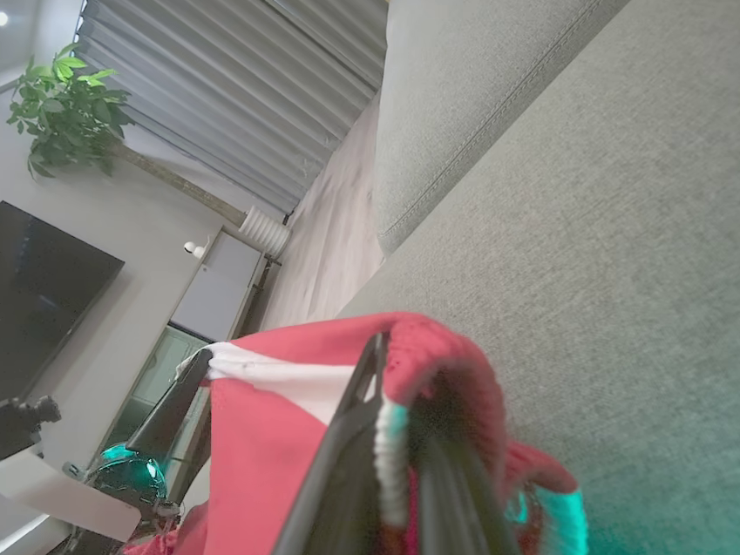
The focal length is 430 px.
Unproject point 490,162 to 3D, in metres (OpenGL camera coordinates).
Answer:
(0.074, 0.070, -0.266)

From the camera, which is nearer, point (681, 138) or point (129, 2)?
point (681, 138)

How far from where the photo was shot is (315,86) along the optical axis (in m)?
3.504

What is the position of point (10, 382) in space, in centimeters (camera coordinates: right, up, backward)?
(-165.3, -48.0, -198.4)

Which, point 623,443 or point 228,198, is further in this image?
point 228,198

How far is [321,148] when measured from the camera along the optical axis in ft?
12.491

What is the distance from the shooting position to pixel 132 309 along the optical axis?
2629mm

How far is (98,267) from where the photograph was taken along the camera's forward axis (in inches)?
102.77

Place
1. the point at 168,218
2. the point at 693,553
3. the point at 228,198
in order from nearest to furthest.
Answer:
the point at 693,553 < the point at 168,218 < the point at 228,198

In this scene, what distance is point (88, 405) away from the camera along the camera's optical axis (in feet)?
7.122

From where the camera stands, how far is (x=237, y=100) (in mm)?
3625

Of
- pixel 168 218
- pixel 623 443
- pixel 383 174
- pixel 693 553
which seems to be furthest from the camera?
pixel 168 218

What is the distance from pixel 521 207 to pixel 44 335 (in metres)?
2.646

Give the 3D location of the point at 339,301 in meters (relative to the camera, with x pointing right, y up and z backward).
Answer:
(-0.115, -0.092, -1.645)

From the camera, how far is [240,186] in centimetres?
404.3

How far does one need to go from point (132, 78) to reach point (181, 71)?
41.5 centimetres

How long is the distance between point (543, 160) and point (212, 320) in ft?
8.276

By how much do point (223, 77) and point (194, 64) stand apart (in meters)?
0.222

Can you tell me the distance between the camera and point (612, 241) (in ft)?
0.450

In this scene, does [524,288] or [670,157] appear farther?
[524,288]

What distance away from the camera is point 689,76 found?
0.149 metres

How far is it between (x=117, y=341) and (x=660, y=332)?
2815mm

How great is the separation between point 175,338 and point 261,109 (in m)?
2.162
